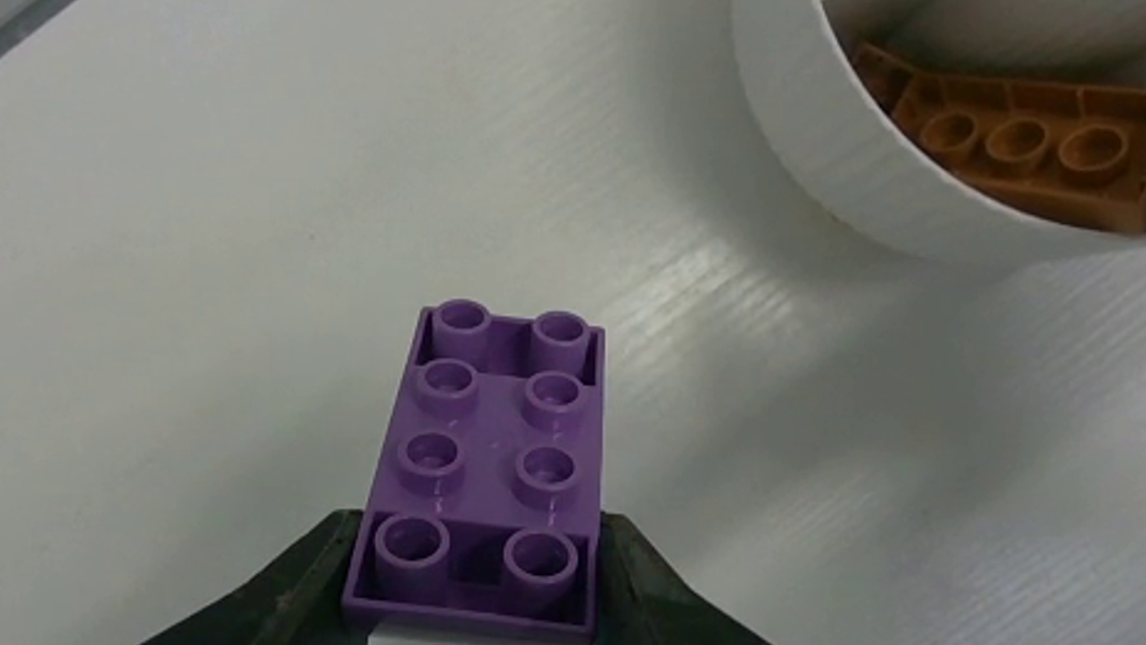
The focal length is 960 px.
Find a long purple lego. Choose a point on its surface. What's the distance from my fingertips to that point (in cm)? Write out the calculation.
Where the fingertips would meet: at (466, 520), depth ≈ 14.9 cm
Long purple lego: at (482, 515), depth ≈ 12.7 cm
Forward = object depth − fingertip depth = 12.7 − 14.9 = -2.2 cm
Right of the fingertips ≈ 0.3 cm
Down from the fingertips ≈ -0.3 cm
Straight-line distance = √(forward² + right² + down²) = √((-2.2)² + 0.3² + (-0.3)²) = 2.2 cm
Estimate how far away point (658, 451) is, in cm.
29.9
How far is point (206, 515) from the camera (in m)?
0.304
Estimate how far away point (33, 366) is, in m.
0.303
